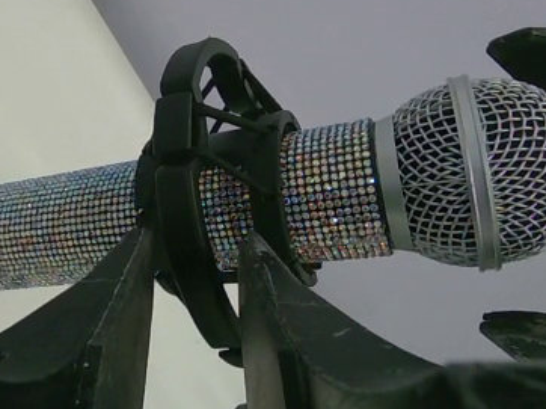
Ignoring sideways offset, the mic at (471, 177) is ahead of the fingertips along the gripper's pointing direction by 0.01 metres.
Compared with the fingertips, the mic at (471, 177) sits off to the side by 0.07 metres to the right.
